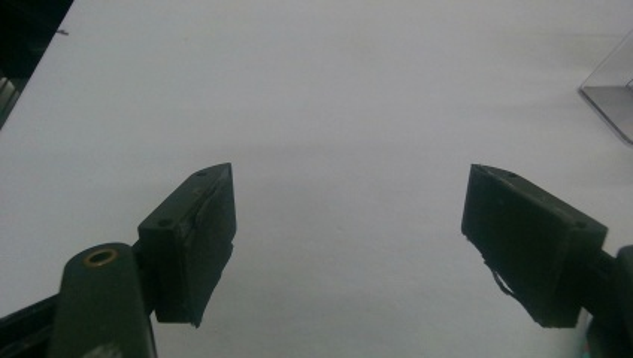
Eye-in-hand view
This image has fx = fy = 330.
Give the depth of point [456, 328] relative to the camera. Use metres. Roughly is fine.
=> About 0.13 metres.
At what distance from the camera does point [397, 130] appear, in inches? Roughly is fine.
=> 7 inches, roughly.
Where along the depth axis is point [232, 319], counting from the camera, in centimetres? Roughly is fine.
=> About 12 centimetres.
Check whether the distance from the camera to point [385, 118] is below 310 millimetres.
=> yes
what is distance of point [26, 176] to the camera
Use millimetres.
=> It's roughly 147 millimetres from the lens.
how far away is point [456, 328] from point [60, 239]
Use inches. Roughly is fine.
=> ~6 inches
